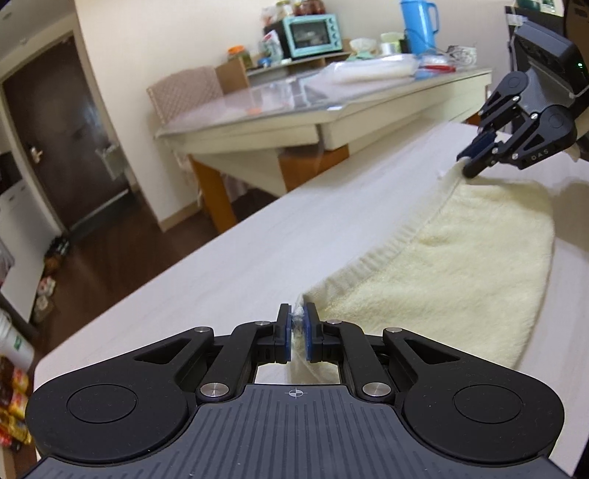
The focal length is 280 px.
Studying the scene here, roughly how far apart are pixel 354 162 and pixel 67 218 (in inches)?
126.93

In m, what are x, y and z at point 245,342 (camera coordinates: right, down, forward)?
(-0.017, 0.033, 0.087)

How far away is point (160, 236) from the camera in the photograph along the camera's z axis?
66.46 inches

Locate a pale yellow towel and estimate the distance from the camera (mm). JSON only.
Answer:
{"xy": [459, 268], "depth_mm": 170}

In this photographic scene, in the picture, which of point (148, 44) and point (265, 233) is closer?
point (265, 233)

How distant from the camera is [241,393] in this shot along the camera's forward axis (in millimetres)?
62

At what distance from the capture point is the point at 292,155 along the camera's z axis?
1.276 ft

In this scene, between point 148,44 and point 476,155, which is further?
point 148,44

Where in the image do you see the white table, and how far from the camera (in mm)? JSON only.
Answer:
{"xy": [257, 258], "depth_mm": 261}

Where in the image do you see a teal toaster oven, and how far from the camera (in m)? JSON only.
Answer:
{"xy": [309, 35], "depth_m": 1.430}

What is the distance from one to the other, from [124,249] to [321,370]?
6.529 feet

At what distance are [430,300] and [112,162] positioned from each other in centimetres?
268.8

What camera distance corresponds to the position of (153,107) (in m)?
1.245

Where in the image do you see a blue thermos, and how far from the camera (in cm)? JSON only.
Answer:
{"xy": [418, 24], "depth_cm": 76.0}

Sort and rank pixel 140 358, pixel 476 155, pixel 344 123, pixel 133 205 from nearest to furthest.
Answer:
pixel 140 358, pixel 476 155, pixel 344 123, pixel 133 205

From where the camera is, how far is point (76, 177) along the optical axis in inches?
85.65

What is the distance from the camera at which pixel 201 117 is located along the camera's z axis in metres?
0.527

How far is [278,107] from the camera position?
37.7 cm

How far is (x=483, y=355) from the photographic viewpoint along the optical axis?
0.118 meters

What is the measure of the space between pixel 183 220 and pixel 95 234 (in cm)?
118.6

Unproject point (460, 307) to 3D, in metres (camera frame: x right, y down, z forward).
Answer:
(0.104, 0.041, 0.147)
